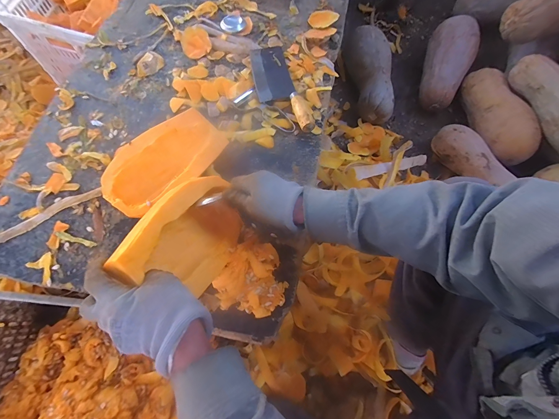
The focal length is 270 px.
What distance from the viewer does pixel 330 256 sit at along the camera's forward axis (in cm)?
62.6

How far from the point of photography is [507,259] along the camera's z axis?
25.2cm

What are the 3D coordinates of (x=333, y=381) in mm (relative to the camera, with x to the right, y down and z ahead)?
(136, 436, 679)

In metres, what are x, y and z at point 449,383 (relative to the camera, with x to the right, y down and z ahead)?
(0.241, 0.246, 0.380)

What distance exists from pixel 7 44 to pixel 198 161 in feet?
3.59

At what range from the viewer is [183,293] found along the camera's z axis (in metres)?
0.30

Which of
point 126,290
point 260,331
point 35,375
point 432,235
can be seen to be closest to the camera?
point 126,290

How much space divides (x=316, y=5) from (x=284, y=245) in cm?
65.3

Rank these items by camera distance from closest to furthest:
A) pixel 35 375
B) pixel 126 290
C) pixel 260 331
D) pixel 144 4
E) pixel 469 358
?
pixel 126 290 → pixel 469 358 → pixel 260 331 → pixel 35 375 → pixel 144 4

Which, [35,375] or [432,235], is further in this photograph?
[35,375]

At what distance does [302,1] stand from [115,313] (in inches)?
32.95

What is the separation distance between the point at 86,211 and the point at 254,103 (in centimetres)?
40.3

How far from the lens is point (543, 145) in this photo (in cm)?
78.1

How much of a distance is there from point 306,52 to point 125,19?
46.9 cm

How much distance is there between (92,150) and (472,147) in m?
1.00

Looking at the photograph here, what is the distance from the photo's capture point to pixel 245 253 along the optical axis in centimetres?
45.6

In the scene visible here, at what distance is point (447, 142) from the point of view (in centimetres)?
83.4

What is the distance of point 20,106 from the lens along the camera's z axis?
2.961ft

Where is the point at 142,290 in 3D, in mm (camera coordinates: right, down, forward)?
(-147, 87, 289)

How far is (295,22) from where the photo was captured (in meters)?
0.70

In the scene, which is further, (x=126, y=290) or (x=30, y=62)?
(x=30, y=62)

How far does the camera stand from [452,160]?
0.83m

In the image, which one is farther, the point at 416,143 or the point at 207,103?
the point at 416,143
